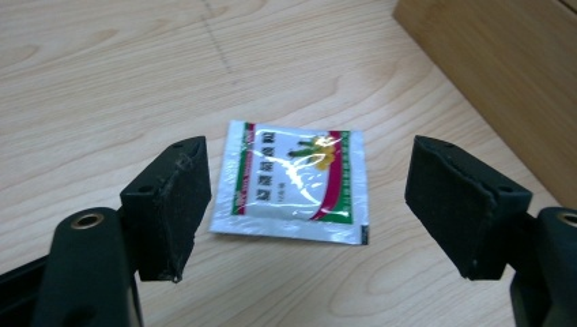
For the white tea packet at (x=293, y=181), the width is 8.0 cm.
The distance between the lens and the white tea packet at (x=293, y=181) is 16.0 cm.
